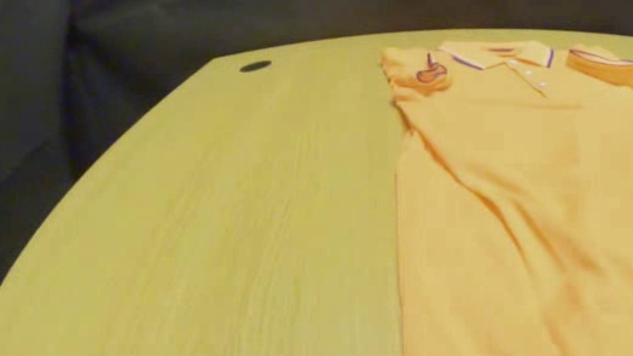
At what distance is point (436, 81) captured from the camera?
40.0 cm

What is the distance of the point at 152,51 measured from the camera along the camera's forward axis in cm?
90.2

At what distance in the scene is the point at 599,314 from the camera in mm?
144

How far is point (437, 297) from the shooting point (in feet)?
0.602

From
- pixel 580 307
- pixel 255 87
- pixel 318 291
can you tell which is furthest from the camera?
pixel 255 87

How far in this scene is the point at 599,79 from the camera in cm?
39.8

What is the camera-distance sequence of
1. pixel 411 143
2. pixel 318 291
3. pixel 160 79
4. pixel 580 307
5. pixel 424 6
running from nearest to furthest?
pixel 580 307, pixel 318 291, pixel 411 143, pixel 424 6, pixel 160 79

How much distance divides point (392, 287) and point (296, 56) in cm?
63.0

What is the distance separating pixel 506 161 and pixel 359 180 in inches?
4.68

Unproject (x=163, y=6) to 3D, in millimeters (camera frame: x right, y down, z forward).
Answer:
(-412, -477, 826)

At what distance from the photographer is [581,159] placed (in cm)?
26.2

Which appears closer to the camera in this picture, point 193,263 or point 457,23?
point 193,263

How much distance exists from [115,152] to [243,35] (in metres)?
0.509

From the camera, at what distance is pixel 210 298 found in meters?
0.220

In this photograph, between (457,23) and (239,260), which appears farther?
(457,23)

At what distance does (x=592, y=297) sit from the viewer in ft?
0.505

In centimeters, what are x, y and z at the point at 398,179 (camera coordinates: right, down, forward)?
(6.1, 0.1, 28.5)

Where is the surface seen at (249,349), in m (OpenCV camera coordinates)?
(-0.040, 0.098, 0.183)

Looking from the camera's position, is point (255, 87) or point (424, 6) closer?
point (255, 87)

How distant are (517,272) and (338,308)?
10.1cm

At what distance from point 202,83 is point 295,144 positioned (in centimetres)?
40.8

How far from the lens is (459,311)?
0.172m

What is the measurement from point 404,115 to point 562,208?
0.207 meters
